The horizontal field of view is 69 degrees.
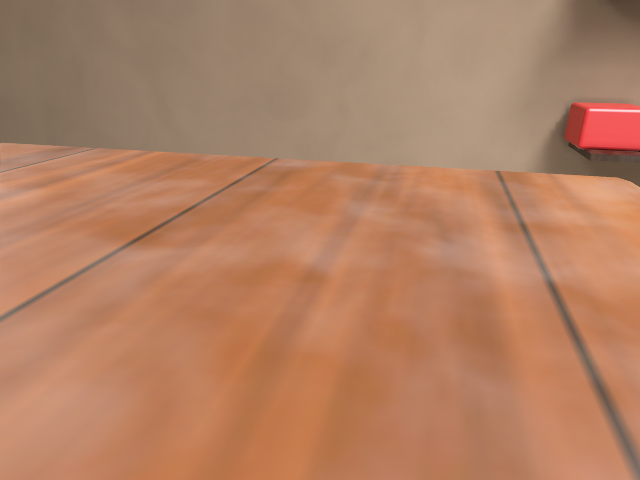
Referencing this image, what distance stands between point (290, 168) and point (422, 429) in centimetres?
21.9

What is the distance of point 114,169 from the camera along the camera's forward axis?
28.0 centimetres

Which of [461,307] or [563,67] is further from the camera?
[563,67]

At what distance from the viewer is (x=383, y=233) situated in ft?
0.588

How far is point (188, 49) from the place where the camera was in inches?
109.04

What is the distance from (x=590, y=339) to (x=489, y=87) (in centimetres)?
261.2

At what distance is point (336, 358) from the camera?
104 mm

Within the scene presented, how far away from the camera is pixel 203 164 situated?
0.294 m

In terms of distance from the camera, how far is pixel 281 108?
9.046ft

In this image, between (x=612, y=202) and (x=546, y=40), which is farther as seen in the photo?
(x=546, y=40)

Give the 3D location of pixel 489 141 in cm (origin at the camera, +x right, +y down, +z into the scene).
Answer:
(91.9, -53.4, 254.3)

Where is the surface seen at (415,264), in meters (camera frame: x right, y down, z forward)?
(0.031, 0.008, 0.152)

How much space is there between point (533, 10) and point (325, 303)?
104.42 inches

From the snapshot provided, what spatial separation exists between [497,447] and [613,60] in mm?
2757

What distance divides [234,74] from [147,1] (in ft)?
2.141

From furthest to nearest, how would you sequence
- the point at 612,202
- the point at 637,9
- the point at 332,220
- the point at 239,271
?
the point at 637,9 > the point at 612,202 > the point at 332,220 > the point at 239,271

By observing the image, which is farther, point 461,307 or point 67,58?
point 67,58

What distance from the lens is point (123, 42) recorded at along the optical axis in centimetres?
285.2

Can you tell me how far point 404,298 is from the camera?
13.0 cm

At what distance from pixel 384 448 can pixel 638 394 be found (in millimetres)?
54

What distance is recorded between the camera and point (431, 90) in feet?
8.282

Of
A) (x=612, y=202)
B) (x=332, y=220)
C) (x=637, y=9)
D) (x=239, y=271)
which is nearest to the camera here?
(x=239, y=271)

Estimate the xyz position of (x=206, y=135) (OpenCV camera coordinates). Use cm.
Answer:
(-71.0, -65.4, 293.2)
